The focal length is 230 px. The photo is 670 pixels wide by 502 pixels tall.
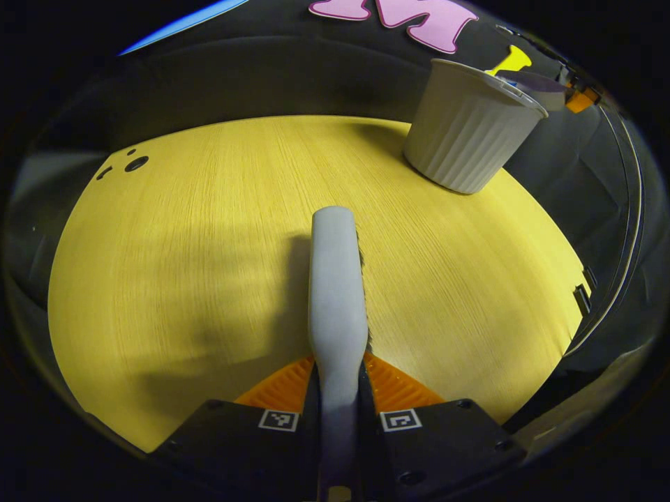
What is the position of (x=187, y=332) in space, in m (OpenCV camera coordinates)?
(-0.132, 0.081, 0.154)

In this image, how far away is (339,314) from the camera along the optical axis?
0.12 m

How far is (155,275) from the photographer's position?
173mm

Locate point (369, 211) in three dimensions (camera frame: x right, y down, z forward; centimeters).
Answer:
(4.4, -5.7, 27.6)

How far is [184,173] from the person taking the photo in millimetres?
256

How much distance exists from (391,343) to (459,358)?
0.09 metres

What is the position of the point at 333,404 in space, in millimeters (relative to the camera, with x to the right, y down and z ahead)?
(-1, 96, 96)

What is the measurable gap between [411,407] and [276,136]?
17.32 inches

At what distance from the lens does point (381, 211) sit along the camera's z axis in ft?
0.92

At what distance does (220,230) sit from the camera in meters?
0.22

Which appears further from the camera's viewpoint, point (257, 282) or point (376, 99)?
point (376, 99)

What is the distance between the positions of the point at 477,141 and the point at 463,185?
0.10 m

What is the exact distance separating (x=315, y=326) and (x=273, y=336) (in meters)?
0.07

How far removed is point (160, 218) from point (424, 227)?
1.117 feet

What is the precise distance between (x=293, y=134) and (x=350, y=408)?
44.1 cm

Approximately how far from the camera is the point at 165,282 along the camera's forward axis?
0.568ft

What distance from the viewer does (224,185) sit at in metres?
0.26

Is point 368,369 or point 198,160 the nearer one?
point 368,369

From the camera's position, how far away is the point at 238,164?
0.28 meters

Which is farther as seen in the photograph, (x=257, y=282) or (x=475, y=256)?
(x=475, y=256)

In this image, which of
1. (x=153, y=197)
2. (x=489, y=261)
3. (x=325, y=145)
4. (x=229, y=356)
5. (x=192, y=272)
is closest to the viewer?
(x=229, y=356)

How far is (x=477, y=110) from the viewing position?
0.658ft

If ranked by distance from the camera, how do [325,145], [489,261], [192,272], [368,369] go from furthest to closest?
[325,145], [489,261], [192,272], [368,369]
